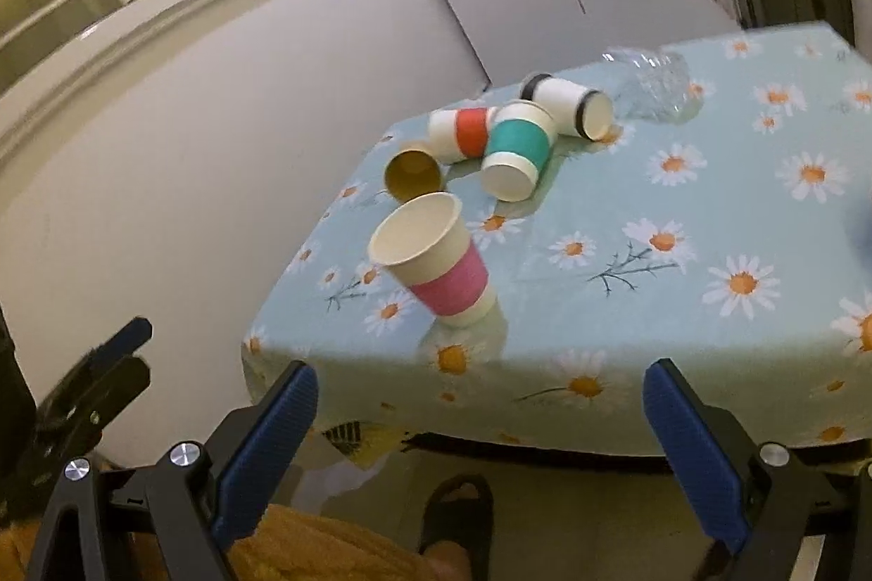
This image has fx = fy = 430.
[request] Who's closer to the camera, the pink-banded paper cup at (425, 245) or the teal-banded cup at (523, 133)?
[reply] Closer: the pink-banded paper cup
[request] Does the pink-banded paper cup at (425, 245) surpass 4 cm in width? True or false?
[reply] true
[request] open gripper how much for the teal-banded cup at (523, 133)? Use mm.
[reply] I'd say 64 mm.
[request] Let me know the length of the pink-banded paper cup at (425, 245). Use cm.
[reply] It's 10.6 cm long.
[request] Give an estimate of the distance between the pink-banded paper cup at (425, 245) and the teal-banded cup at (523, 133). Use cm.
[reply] Just about 18.2 cm.
